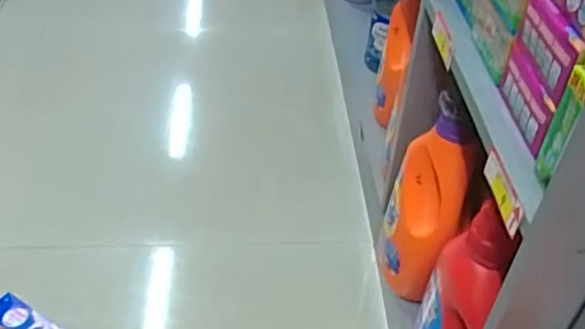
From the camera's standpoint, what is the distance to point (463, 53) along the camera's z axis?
699 millimetres

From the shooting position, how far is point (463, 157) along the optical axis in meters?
0.778

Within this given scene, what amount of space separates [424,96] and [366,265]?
392 mm

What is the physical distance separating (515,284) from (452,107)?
28.9 cm

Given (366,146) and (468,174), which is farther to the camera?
(366,146)

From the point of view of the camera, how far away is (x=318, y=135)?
210.3 centimetres

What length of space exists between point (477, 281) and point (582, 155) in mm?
256

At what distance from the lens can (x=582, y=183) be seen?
0.461m

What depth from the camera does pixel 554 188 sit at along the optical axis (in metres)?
0.475

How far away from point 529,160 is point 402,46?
626 mm

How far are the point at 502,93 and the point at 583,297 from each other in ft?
0.721

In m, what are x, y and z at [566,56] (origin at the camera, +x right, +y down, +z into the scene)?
(0.226, -0.089, 0.505)

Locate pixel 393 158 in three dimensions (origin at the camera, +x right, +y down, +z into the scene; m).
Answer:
(0.172, -0.010, 1.039)

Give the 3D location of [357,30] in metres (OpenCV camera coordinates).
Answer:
(0.181, -0.373, 1.701)

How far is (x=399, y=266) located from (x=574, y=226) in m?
0.439

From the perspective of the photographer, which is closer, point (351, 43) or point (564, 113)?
point (564, 113)

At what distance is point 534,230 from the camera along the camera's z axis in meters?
0.501

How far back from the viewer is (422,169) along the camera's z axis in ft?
2.771

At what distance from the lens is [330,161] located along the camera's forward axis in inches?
83.42

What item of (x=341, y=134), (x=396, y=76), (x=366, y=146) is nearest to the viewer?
(x=396, y=76)

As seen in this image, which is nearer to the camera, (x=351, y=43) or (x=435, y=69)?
(x=435, y=69)

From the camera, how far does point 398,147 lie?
3.417 feet

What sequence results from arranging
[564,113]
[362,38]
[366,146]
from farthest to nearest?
[362,38] → [366,146] → [564,113]
